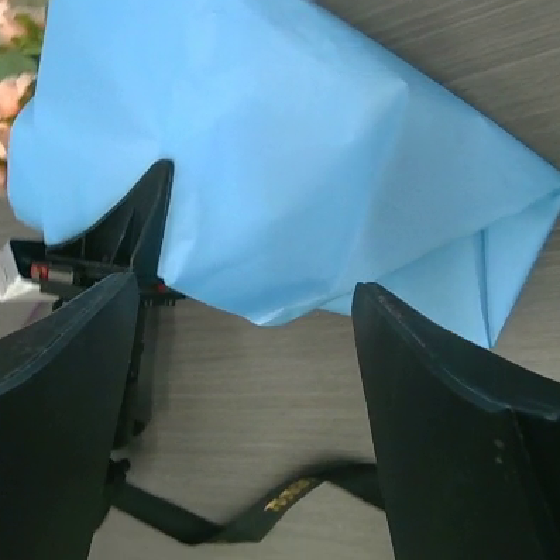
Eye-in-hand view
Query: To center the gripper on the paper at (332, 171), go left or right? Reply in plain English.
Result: With the gripper as reference, the paper at (332, 171) sits to the right.
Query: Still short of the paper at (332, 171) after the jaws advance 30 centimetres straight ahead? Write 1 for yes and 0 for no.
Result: 0
